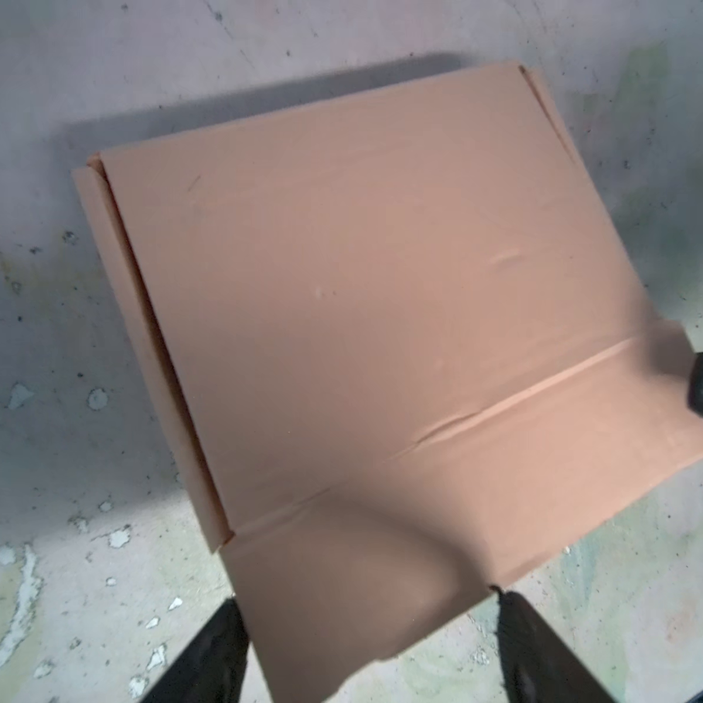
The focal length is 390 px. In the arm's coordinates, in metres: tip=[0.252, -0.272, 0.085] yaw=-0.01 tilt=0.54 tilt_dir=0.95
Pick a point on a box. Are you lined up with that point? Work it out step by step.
Box: at (415, 367)
Going straight down, the gripper lands at: (316, 499)
Gap right in the image ≈ 0.019 m
Gap up in the image ≈ 0.052 m
Image right, in the arm's axes = (cos(yaw), sin(yaw)) = (cos(-0.01), sin(-0.01)) = (1.000, -0.010)
Image up, in the arm's axes = (-sin(yaw), cos(yaw)) = (0.010, 1.000)
Move = gap right × image right + gap up × image up = 0.019 × (1.000, -0.010) + 0.052 × (0.010, 1.000) = (0.020, 0.052) m
New position = tip + move = (0.252, -0.272) + (0.020, 0.052) = (0.272, -0.220) m
Distance to move = √(0.020² + 0.052²) = 0.056 m
Lined up (within 0.02 m)? 0.056 ≥ 0.02, so no
